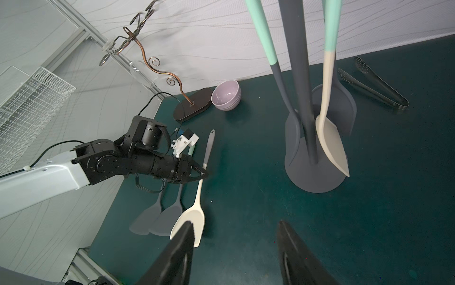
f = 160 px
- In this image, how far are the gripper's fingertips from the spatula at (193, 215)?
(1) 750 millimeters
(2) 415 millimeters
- 2
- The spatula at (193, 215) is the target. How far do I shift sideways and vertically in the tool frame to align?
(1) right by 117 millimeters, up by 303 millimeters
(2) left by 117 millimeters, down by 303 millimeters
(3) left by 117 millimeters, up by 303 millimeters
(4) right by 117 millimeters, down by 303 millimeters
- 2
